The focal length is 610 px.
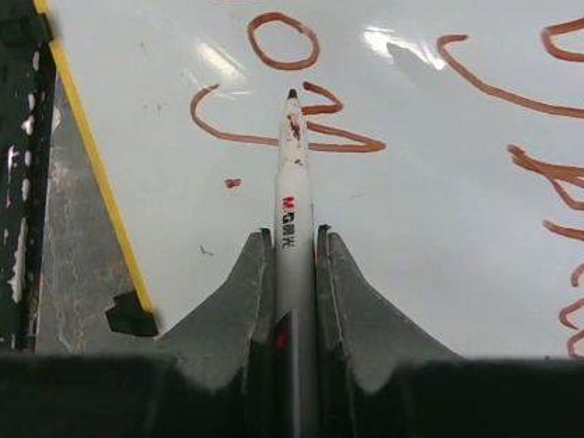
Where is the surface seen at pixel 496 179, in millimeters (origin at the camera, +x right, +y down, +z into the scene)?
(75, -15, 221)

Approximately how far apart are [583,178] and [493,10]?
0.066m

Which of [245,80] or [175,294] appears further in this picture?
[175,294]

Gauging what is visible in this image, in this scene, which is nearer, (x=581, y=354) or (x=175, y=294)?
(x=581, y=354)

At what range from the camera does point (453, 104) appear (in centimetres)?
21.6

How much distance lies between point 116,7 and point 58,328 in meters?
0.181

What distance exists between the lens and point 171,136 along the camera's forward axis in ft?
0.893

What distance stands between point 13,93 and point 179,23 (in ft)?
0.364

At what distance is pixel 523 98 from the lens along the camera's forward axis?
206mm

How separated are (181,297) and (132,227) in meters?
0.043

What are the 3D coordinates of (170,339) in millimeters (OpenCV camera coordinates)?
(-17, 16, 85)

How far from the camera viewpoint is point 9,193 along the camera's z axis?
31.6 cm

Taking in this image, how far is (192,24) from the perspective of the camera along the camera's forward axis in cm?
24.6

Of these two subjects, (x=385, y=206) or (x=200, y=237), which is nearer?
(x=385, y=206)

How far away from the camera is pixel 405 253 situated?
9.76 inches

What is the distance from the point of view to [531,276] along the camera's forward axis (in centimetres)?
23.0

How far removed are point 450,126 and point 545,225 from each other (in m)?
0.050

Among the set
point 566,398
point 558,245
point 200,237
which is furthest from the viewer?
point 200,237

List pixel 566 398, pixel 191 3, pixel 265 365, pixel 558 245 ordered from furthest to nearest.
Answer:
1. pixel 191 3
2. pixel 558 245
3. pixel 265 365
4. pixel 566 398

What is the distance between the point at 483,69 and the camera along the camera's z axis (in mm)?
207

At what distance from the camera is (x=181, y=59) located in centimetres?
25.5

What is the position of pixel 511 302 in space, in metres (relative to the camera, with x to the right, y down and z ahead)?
(0.086, 0.033, 0.238)

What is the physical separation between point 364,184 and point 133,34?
0.119 metres
